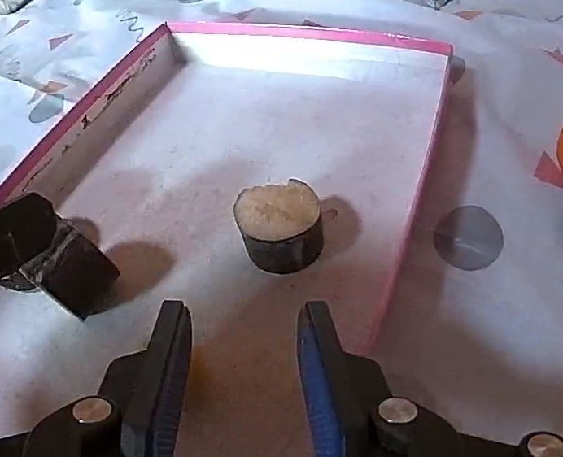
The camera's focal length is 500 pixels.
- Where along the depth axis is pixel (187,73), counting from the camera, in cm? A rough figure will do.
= 30
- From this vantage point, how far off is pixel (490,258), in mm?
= 191
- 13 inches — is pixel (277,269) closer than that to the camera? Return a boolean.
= true
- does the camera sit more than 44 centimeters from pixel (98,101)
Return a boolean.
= false
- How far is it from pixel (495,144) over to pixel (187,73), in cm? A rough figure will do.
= 19
